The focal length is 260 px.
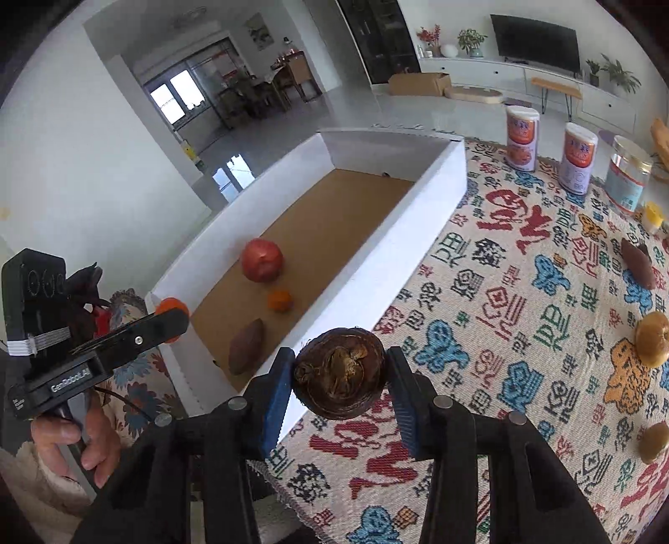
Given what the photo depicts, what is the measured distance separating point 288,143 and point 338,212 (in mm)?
2265

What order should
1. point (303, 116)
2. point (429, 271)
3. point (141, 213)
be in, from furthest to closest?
1. point (303, 116)
2. point (141, 213)
3. point (429, 271)

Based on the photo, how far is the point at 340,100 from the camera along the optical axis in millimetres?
2689

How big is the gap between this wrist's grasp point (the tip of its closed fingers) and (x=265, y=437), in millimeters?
70

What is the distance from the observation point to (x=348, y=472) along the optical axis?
0.705 ft

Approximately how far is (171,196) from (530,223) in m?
2.016

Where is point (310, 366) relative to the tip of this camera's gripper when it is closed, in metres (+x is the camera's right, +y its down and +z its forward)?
(-0.012, -0.004, -0.027)

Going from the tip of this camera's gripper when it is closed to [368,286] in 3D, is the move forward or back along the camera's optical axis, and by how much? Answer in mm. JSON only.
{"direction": "forward", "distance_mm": 123}

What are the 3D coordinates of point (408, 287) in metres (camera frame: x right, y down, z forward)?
(0.088, -0.001, 0.315)

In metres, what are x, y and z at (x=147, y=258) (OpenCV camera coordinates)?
(-1.450, -0.220, 1.563)

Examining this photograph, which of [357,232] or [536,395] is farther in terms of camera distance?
[357,232]

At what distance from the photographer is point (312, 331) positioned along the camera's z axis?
0.710 feet

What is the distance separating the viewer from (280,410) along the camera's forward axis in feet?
0.263

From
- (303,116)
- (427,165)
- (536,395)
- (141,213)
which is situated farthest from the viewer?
(303,116)

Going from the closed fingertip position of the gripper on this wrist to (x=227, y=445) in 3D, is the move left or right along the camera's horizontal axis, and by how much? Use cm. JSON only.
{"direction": "left", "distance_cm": 3.0}

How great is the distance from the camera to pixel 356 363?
0.101m

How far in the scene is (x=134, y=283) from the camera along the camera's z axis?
60.86 inches

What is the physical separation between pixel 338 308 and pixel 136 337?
0.171m

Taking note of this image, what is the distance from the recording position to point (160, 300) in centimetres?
36.3

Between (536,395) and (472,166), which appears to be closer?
(536,395)

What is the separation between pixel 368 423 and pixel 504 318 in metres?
0.189

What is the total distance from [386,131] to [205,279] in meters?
0.409

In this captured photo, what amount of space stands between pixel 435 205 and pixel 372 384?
0.870 feet

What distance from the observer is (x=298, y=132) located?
7.774 feet

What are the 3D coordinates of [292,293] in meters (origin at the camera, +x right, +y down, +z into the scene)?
(-0.066, 0.008, 0.369)

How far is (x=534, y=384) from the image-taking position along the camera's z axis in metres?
0.195

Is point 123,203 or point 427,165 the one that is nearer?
point 427,165
